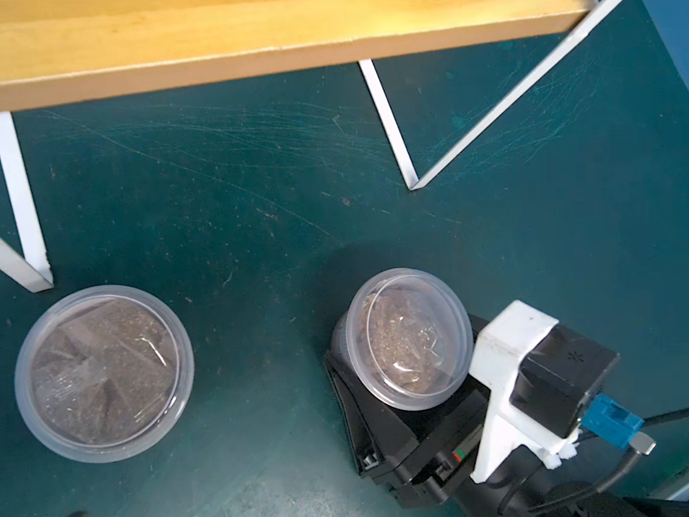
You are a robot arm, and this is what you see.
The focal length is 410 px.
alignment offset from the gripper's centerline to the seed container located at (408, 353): right by 7 cm, then down by 5 cm
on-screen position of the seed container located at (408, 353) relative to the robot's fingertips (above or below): above
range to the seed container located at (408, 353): 24 cm
